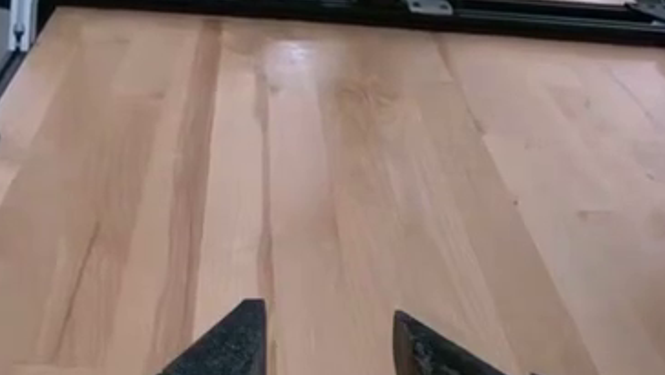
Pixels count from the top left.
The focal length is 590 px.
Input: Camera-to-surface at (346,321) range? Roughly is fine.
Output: 351 millimeters
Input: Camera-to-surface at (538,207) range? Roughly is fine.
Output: 465 millimeters
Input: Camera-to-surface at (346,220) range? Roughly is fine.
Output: 421 millimeters
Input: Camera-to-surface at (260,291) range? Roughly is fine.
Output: 358 millimeters
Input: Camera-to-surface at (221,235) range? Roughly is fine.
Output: 390 millimeters
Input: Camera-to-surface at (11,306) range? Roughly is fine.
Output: 318 millimeters
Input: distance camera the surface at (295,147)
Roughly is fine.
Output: 480 millimeters
